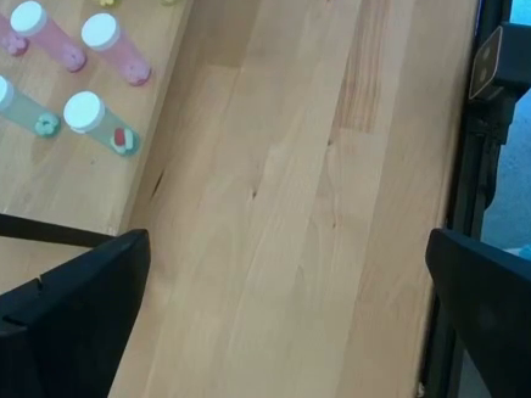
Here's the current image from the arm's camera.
Seen from the camera, which direction should I sweep my arm to get from the white cap at (84, 107) over to the white-capped green medicine bottle at (0, 99): right or left? Answer: left
If you kept only the pixel columns with index below width / 2, would the white cap at (84, 107) still be visible? Answer: yes
Would the pink bottle at (33, 24) get closer to the centre if the camera's view shifted right? Answer: no
Using screen coordinates where y increases downward, is the dy needed to move a cursor from the pink bottle at (33, 24) to the white cap at (84, 107) positive or negative? Answer: positive
To move the white-capped green medicine bottle at (0, 99) farther from the middle of the picture, which way would it have to go, left or right? Answer: left
With y growing downward, would a filter keeping objects whose y is smaller than the y of the pink bottle at (33, 24) keep the white-capped green medicine bottle at (0, 99)? Answer: no
